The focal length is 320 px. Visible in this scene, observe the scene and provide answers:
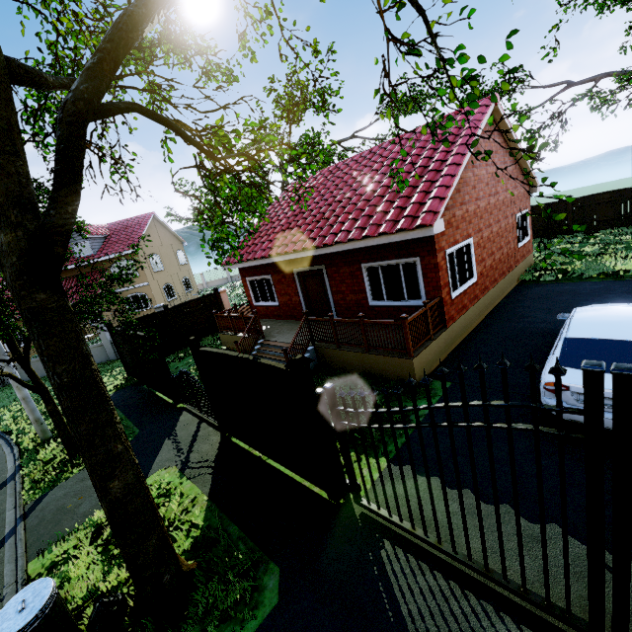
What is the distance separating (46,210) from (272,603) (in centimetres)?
540

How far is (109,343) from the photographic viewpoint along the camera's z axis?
1839 cm

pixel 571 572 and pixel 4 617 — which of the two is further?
pixel 4 617

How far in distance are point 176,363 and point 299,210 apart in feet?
29.3

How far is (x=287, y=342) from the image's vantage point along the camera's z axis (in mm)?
11148

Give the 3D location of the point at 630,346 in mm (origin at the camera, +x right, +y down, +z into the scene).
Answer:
(5847, 560, 5875)

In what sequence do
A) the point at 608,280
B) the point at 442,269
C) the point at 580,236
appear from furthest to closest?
the point at 580,236, the point at 608,280, the point at 442,269

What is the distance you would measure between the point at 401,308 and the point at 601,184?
72819 mm

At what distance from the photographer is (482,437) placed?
5.75m

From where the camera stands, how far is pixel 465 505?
183 inches

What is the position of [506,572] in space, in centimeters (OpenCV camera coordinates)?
(210, 284, 350)

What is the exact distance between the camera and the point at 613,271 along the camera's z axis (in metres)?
12.2

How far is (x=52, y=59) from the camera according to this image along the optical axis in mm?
6625

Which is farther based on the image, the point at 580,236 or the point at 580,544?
the point at 580,236

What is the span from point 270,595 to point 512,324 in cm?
948

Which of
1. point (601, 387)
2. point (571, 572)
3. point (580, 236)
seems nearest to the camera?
point (601, 387)

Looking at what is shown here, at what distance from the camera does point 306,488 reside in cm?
575

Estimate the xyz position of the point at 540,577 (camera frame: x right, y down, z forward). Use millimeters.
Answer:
(2577, 2996, 3625)

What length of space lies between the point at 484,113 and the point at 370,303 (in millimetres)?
6863

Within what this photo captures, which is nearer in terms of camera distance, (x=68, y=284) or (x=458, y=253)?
(x=458, y=253)

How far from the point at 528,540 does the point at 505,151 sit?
13.0 metres

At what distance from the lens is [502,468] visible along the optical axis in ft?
16.5

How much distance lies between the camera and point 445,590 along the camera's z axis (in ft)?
12.3
